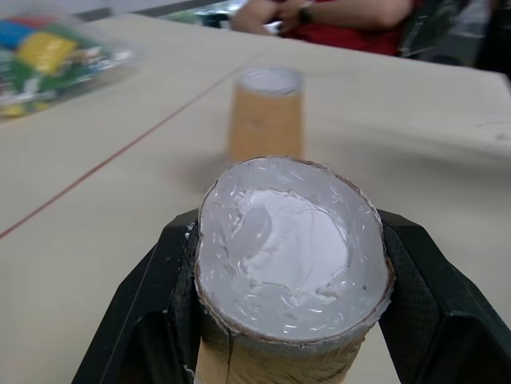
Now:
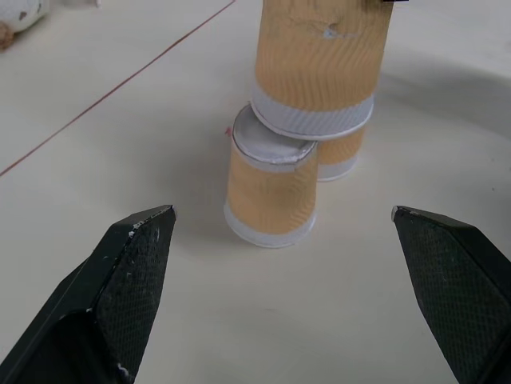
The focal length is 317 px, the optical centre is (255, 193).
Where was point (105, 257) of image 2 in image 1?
on the gripper
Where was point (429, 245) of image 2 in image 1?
on the gripper
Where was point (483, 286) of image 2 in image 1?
on the gripper
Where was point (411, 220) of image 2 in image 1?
on the gripper
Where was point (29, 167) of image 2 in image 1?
out of view
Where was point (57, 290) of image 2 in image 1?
on the gripper
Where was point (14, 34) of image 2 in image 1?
out of view
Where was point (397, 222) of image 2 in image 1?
on the gripper
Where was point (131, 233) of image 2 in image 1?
on the gripper
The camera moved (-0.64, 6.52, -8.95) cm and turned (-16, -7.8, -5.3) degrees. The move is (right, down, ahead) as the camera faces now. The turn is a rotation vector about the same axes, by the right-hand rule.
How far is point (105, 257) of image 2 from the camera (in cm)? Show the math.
In image 1: it moves with the camera, so can't triangulate
Depth by eye ≈ 6.5 cm
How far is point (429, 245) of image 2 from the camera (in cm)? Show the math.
In image 1: it moves with the camera, so can't triangulate
Depth by eye ≈ 8.2 cm
